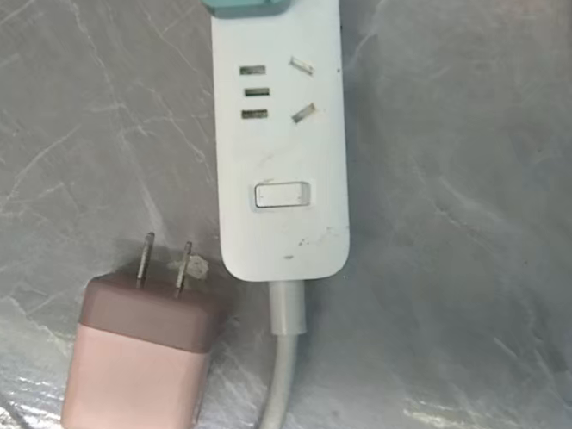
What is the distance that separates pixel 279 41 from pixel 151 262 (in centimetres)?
8.3

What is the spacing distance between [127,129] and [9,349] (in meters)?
0.083

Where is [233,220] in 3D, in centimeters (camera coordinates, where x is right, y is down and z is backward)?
(-1.7, 0.2, -18.0)

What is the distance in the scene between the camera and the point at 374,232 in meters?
0.204

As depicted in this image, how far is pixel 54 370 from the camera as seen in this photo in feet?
0.667

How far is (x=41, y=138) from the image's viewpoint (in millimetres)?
205

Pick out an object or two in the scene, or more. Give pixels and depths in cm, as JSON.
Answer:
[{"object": "unplugged pink adapter", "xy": [140, 367], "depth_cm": 17.7}]

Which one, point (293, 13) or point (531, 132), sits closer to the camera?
point (293, 13)

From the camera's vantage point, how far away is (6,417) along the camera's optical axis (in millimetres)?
203

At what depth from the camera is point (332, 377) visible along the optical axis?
0.664 ft

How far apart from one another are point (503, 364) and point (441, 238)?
47 mm

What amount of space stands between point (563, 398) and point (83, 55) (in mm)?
203

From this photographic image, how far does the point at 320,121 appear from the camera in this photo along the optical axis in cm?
18.0

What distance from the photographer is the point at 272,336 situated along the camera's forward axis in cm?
20.3

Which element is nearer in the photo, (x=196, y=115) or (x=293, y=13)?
(x=293, y=13)

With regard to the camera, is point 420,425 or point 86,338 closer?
point 86,338

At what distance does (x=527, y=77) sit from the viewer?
8.11 inches

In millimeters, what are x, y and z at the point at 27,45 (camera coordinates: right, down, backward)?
(-92, -56, -206)
